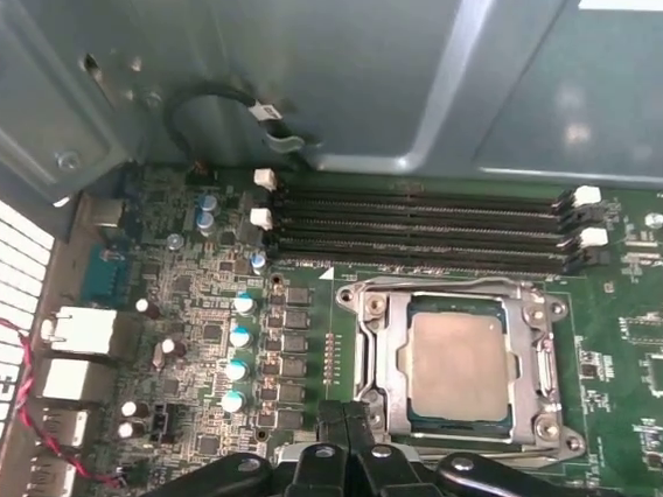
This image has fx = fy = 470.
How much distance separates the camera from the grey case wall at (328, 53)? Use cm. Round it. 16 cm
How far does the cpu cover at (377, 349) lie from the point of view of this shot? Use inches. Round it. 8 in
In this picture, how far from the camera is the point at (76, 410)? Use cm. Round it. 17 cm
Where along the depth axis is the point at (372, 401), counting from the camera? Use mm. 191 mm
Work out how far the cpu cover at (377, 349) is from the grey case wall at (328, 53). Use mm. 119 mm
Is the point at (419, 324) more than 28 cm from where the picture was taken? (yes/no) no
